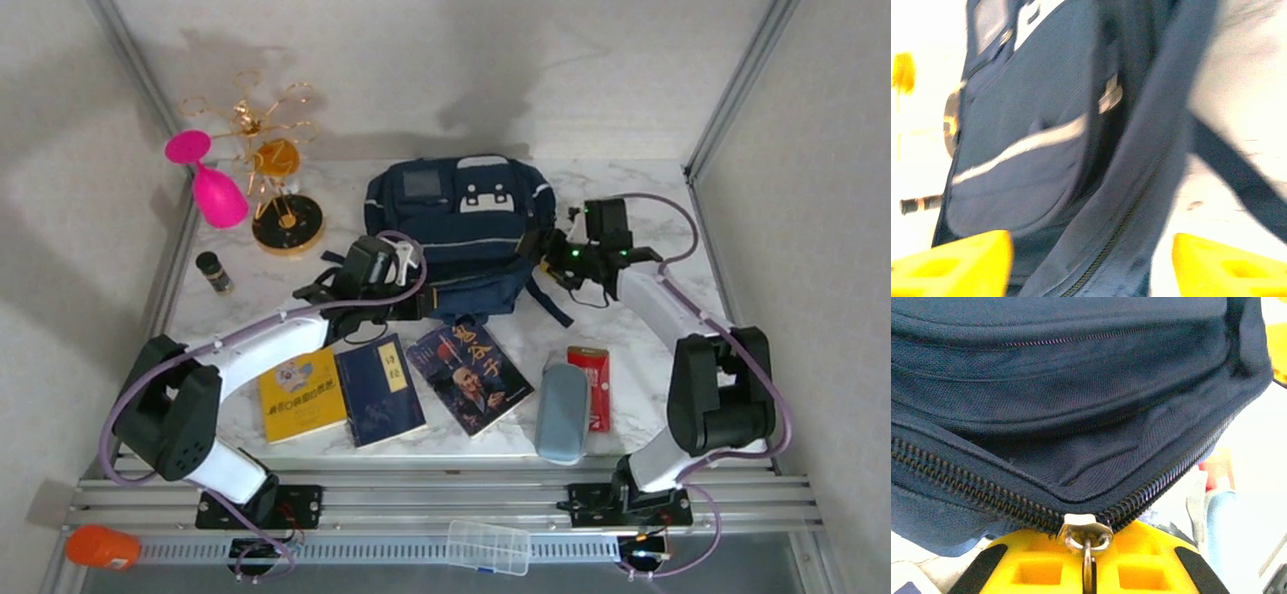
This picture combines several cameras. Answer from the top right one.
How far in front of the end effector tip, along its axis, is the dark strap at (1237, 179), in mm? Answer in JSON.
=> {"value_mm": 82}
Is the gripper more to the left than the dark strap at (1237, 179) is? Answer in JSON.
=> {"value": true}
